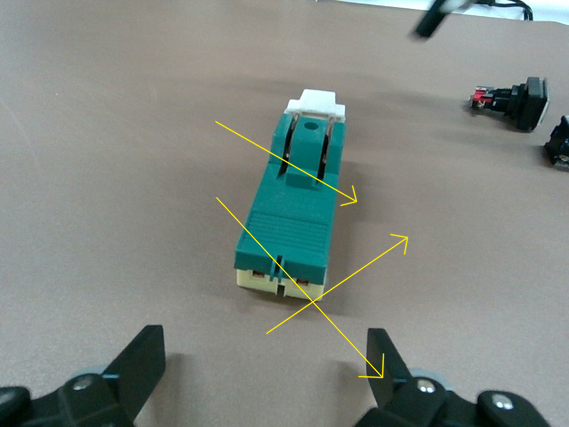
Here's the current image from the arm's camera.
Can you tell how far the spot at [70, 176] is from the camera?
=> 23.1 cm
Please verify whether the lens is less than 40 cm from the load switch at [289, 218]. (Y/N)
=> Y
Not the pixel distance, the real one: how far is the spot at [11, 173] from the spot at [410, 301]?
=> 26.5 cm
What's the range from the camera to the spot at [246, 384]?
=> 14.5 cm
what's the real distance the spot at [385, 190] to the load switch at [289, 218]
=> 10.0 cm
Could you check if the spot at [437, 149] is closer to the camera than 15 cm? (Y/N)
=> N
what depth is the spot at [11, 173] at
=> 22.9 cm
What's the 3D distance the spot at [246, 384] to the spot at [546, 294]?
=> 17.0 cm
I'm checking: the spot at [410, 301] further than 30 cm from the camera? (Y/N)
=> N
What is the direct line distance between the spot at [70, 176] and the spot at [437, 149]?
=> 28.2 cm
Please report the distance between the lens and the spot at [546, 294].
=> 18.9 cm
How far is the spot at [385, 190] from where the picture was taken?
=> 24.5 cm
